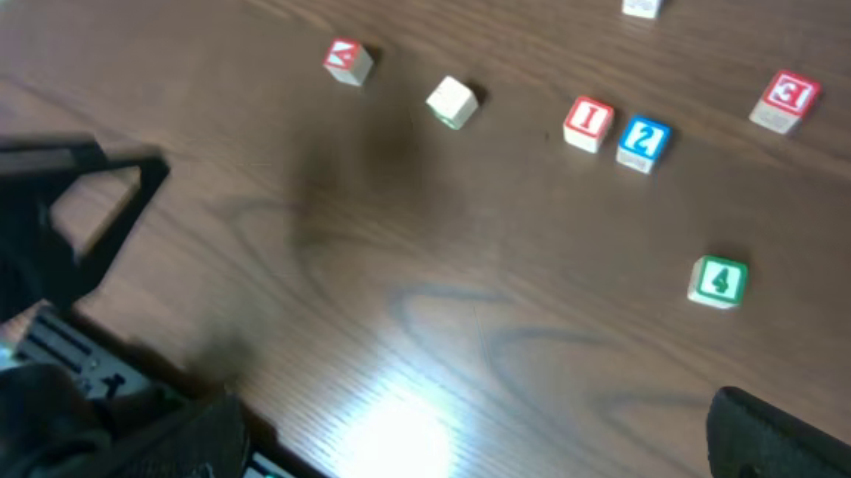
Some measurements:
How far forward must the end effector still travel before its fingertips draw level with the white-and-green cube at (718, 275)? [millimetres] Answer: Roughly 231mm ahead of the tips.
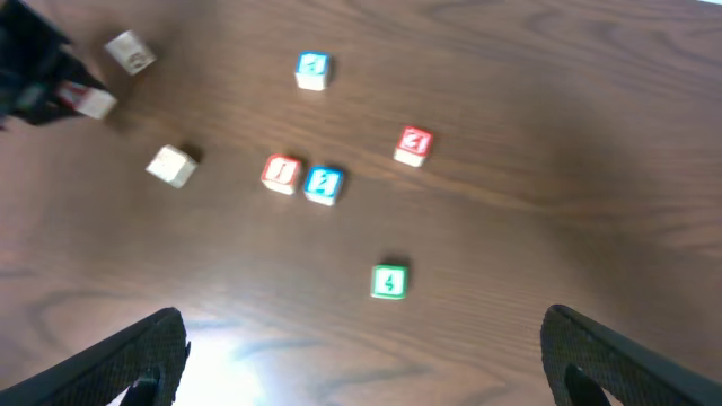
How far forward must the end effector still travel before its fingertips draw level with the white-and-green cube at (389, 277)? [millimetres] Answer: Roughly 221mm ahead of the tips.
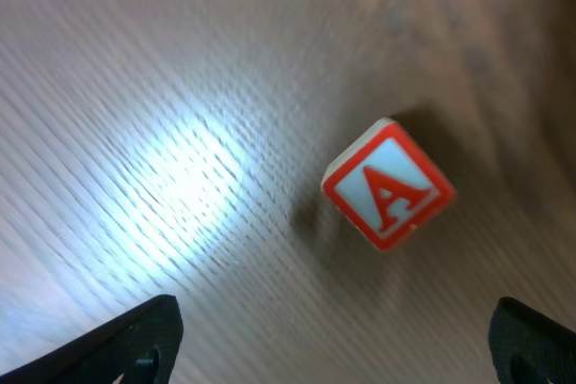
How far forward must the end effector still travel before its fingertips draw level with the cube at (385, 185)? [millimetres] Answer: Roughly 23mm ahead of the tips.
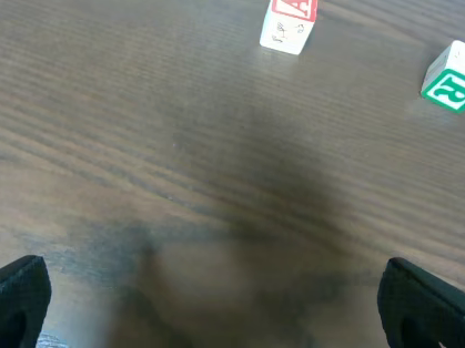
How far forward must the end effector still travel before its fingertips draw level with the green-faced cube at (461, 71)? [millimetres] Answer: Roughly 155mm ahead of the tips.
